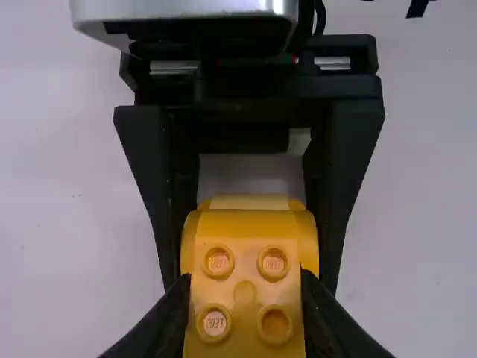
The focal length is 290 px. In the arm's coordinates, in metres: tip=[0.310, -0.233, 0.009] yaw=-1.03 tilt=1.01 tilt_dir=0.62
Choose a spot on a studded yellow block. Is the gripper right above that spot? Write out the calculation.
Studded yellow block: at (246, 287)
Spot straight below the gripper: (246, 287)
Gap right in the picture ≈ 0.002 m
Gap up in the picture ≈ -0.002 m
Picture right, in the arm's axes = (cos(yaw), sin(yaw)) = (cos(-1.03), sin(-1.03)) = (0.515, -0.857)
Picture up, in the arm's axes = (-sin(yaw), cos(yaw)) = (0.857, 0.515)
Move = gap right * picture right + gap up * picture up = 0.002 * (0.515, -0.857) + (-0.002) * (0.857, 0.515) = (-0.001, -0.003) m
Goal = tip + move = (0.310, -0.233) + (-0.001, -0.003) = (0.309, -0.236) m
Distance to move = sqrt((-0.001)^2 + (-0.003)^2) = 0.003 m
Lined up (within 0.02 m)? 0.003 < 0.02, so yes
